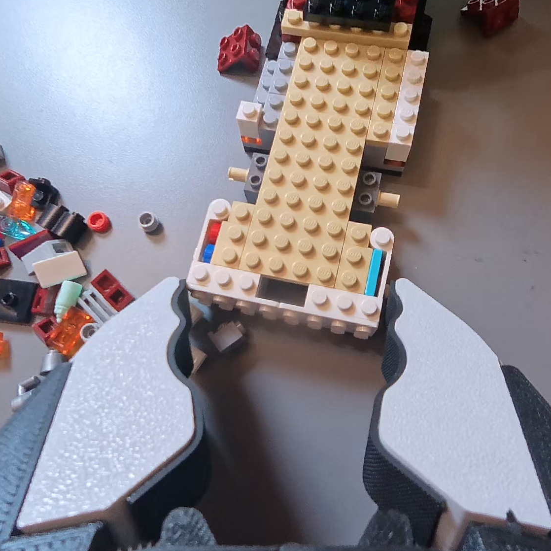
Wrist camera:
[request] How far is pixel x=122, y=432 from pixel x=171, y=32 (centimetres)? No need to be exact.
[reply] about 19 centimeters
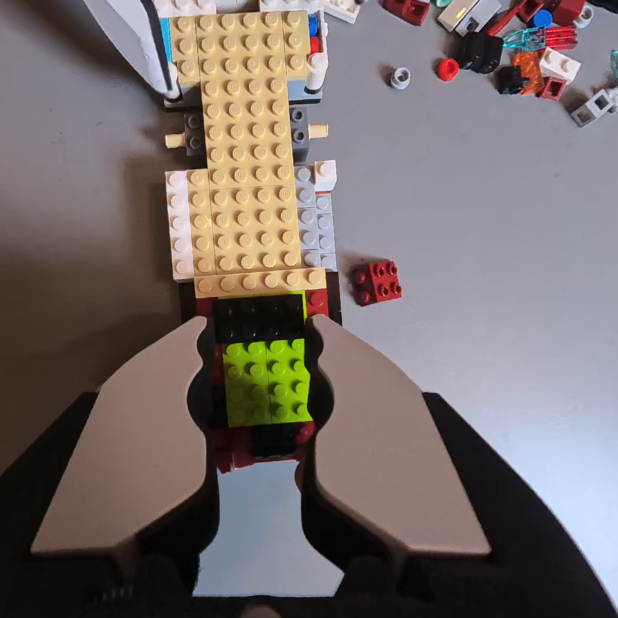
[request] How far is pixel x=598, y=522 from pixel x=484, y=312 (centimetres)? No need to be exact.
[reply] about 10 centimeters
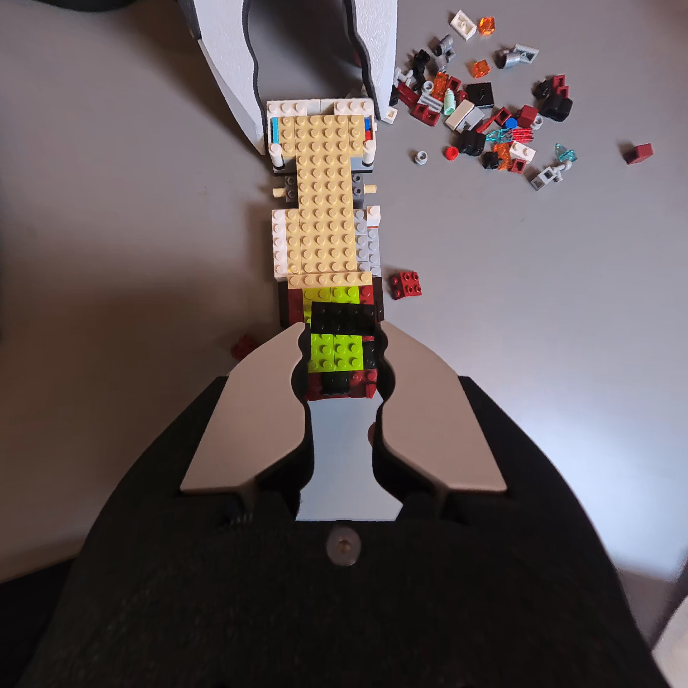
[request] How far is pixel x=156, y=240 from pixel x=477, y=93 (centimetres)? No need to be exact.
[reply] about 23 centimeters
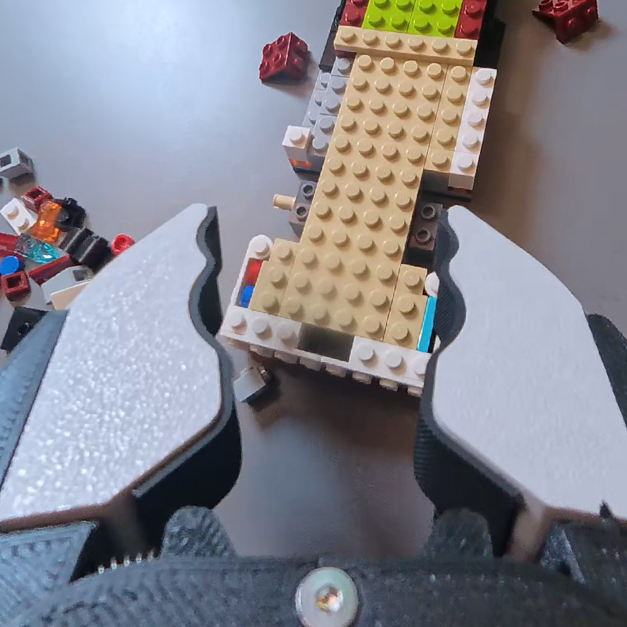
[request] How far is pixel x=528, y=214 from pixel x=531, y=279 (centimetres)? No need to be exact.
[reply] about 8 centimeters
